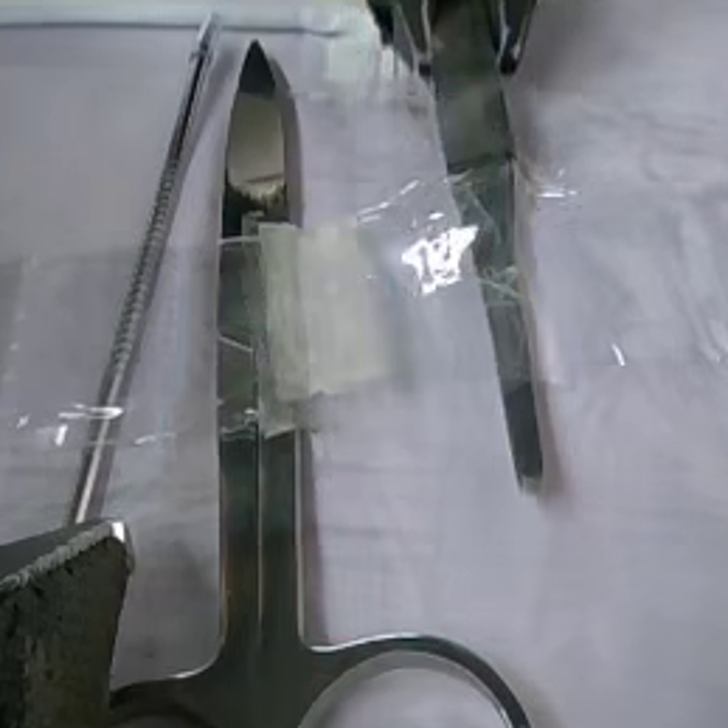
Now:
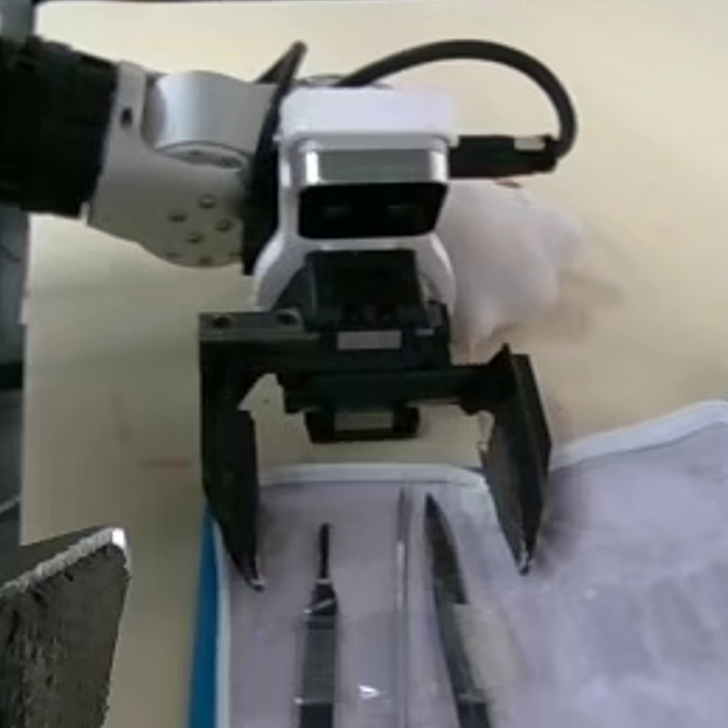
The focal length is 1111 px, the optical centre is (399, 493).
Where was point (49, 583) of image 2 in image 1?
on the gripper
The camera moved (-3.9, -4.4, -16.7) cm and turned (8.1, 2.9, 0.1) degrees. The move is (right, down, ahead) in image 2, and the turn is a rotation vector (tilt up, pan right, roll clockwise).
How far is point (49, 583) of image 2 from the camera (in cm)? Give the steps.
Match in image 1: it moves with the camera, so can't triangulate
Depth ≈ 8.2 cm
